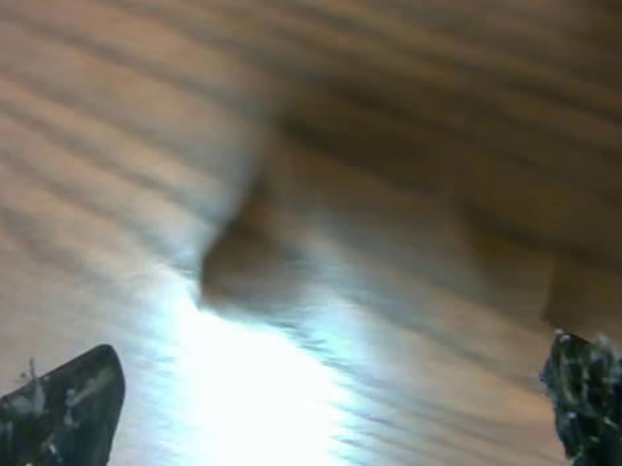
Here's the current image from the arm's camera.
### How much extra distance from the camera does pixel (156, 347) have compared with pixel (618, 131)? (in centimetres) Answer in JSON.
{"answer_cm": 3.5}

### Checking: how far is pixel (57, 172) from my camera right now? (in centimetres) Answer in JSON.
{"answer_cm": 12.0}

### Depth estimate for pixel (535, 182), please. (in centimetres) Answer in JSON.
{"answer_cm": 9.9}

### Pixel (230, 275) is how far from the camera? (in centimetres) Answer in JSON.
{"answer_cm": 11.8}

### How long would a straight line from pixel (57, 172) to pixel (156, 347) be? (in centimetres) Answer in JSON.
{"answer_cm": 5.7}

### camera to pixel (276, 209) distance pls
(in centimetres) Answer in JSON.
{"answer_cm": 11.1}

